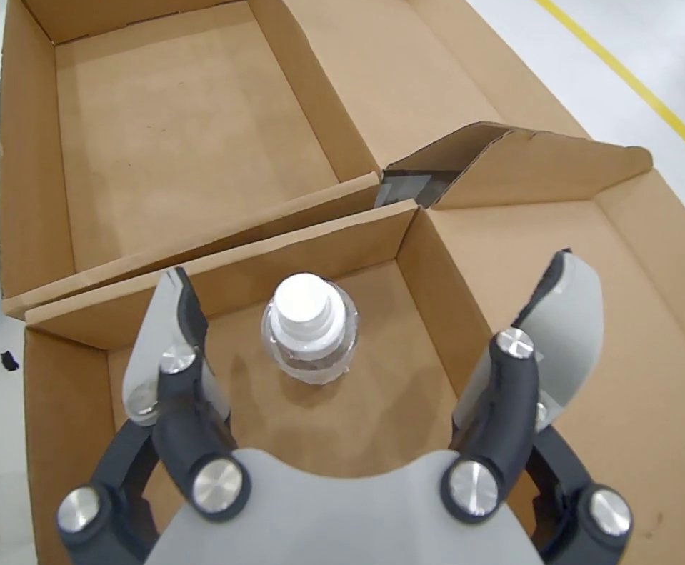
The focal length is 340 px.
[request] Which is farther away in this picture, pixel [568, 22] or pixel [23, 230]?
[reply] pixel [568, 22]
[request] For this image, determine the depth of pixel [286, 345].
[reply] 11.7 cm
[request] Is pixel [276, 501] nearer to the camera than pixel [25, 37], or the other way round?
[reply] pixel [276, 501]
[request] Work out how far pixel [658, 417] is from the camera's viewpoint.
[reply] 18.7 cm
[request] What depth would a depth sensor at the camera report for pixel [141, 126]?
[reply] 28.6 cm
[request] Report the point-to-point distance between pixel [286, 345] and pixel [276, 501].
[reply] 6.0 cm
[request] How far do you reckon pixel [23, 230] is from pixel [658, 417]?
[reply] 39.5 cm
